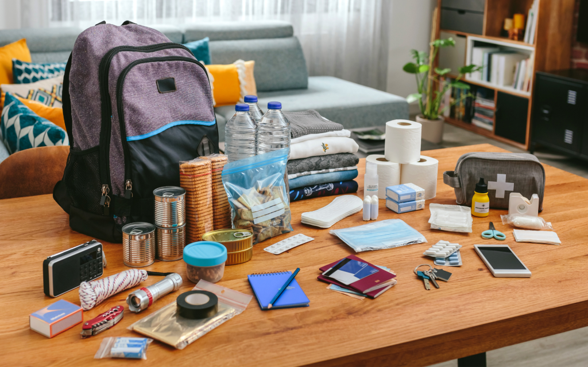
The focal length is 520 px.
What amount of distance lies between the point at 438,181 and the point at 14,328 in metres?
1.08

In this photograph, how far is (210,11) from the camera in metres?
3.94

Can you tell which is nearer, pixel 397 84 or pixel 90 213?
pixel 90 213

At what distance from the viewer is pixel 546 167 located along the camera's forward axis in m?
1.60

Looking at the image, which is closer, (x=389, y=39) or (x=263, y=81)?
(x=263, y=81)

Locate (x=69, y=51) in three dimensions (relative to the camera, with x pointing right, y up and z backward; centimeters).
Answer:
(-131, 77, -303)

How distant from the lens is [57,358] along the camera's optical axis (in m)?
0.73

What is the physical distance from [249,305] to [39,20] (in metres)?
3.38

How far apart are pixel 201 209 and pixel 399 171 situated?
571 mm

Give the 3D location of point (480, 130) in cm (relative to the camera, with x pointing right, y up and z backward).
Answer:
(155, 44, -429)

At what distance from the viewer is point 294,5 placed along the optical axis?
421 cm

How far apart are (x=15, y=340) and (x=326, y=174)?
798mm

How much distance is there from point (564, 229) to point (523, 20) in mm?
3231

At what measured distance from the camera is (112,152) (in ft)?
3.39

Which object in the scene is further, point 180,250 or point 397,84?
point 397,84

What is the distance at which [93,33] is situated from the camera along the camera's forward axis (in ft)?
3.48

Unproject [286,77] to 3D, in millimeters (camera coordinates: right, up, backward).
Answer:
(-54, 737, -3600)

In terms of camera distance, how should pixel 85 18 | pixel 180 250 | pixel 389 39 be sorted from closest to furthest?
pixel 180 250, pixel 85 18, pixel 389 39

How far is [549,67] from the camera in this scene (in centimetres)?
370

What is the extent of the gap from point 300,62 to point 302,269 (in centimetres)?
285

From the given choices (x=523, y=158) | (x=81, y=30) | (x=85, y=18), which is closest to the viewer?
(x=523, y=158)

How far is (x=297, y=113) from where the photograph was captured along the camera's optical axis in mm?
1488

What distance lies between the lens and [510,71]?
13.0 ft
